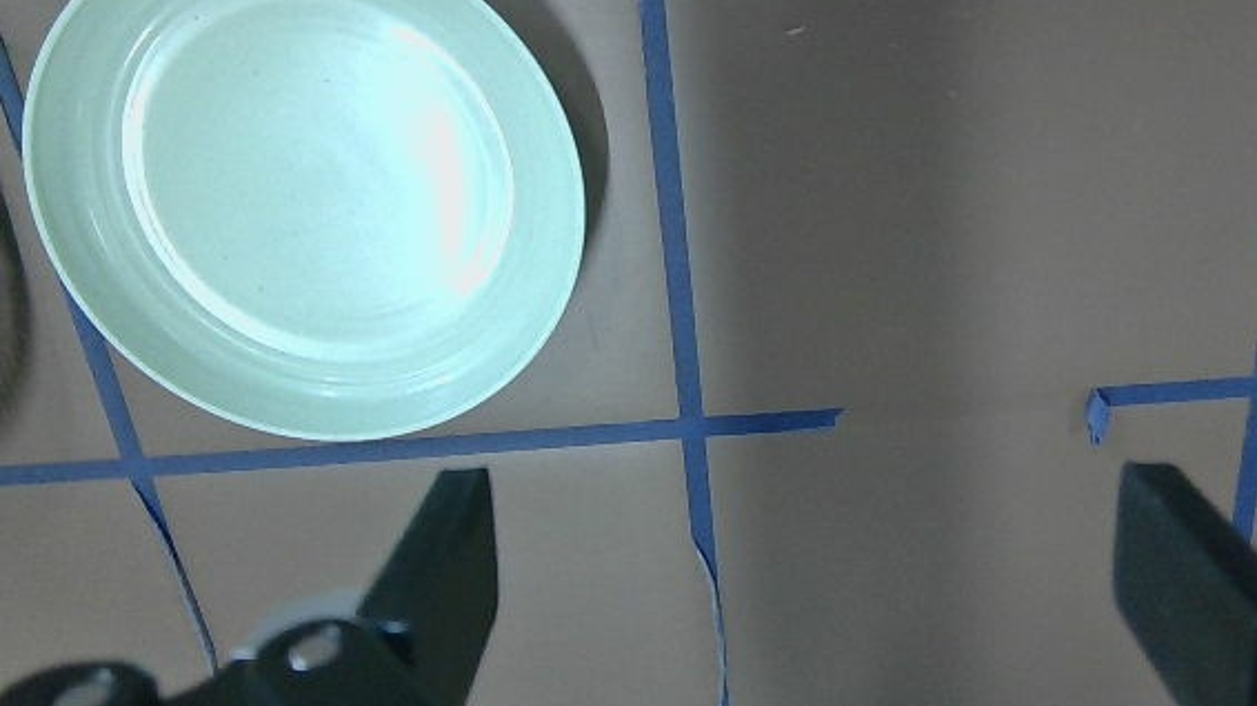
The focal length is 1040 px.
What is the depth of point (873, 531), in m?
0.457
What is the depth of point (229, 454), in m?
0.438
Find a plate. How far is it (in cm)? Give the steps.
Pixel: (303, 176)
Opposite edges: (60, 15), (546, 339)
Apparent size = √((546 − 60)² + (339 − 15)²) = 584 px
Real size ≈ 19.6 cm
Depth = focal length × real size ÷ apparent size = 1040 × 19.6 ÷ 584 = 34.9 cm
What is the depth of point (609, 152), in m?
0.388
